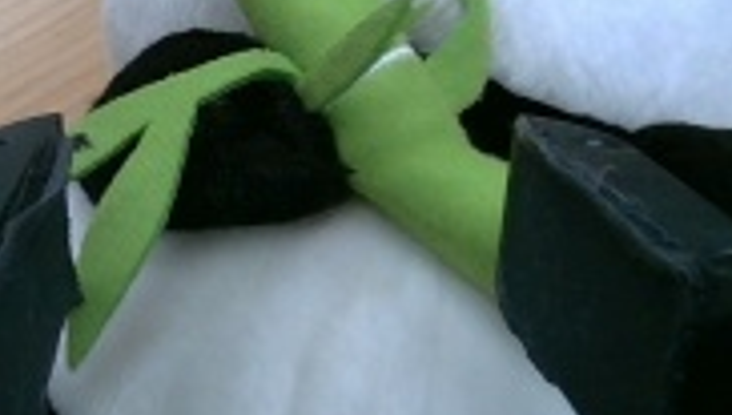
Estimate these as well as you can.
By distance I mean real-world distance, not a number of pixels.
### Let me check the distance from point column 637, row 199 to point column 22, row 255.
~6 centimetres.

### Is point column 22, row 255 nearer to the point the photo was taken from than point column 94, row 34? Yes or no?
Yes.

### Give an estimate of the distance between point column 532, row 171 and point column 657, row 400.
~3 centimetres.

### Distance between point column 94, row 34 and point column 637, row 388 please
~20 centimetres.

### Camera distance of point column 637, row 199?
~9 centimetres.

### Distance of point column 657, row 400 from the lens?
~8 centimetres.

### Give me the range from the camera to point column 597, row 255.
~9 centimetres.

